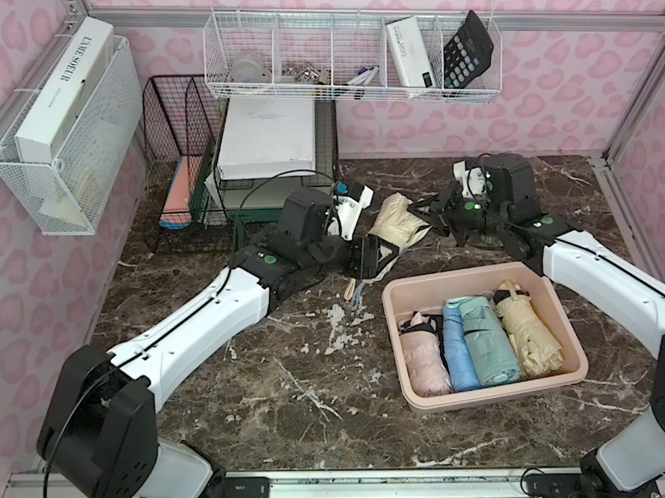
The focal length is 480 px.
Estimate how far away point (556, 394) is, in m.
0.86
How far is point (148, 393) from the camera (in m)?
0.43
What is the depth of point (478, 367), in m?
0.79
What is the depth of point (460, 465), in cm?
78.6
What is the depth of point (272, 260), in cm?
61.0
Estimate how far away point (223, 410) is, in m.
0.85
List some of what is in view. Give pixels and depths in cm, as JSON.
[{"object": "blue folded umbrella", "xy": [463, 377], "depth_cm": 79.3}, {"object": "mint green folded umbrella", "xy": [493, 359], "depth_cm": 76.8}, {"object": "pink plastic storage box", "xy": [472, 333], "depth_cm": 82.4}, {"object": "pink folded umbrella", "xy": [429, 365], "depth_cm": 81.6}, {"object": "black wire file rack", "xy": [198, 192], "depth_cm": 107.6}, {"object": "green document tray", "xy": [247, 200], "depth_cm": 69.6}]
